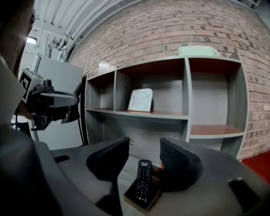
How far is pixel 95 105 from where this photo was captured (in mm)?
565

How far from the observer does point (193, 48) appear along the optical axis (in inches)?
6.57

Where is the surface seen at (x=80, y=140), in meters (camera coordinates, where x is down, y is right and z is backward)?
(0.387, -0.649, -0.716)

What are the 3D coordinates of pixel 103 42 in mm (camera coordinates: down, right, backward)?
(-757, -386, -621)

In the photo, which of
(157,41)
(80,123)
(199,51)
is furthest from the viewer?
(80,123)

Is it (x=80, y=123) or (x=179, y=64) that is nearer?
(x=179, y=64)

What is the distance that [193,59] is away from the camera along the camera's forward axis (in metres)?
0.171

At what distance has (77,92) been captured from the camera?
1.385 feet

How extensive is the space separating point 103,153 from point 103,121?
0.606m

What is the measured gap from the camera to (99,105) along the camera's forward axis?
1.942 feet

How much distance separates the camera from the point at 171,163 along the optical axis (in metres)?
0.064

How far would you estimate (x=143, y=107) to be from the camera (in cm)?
32.4

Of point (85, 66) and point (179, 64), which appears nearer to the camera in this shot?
point (179, 64)

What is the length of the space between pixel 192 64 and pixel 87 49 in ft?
4.692

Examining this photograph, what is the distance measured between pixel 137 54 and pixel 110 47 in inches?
15.11

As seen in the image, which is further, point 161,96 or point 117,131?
point 117,131

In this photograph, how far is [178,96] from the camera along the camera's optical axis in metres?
0.315

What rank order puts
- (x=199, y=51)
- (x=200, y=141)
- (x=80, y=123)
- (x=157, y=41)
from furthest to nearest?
(x=80, y=123)
(x=157, y=41)
(x=200, y=141)
(x=199, y=51)

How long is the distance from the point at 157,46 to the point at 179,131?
532mm

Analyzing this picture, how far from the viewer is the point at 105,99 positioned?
567 mm

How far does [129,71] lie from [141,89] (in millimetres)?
126

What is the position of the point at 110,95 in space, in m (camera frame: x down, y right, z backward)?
(-0.092, -0.189, -0.536)

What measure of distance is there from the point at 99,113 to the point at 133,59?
1.670 ft
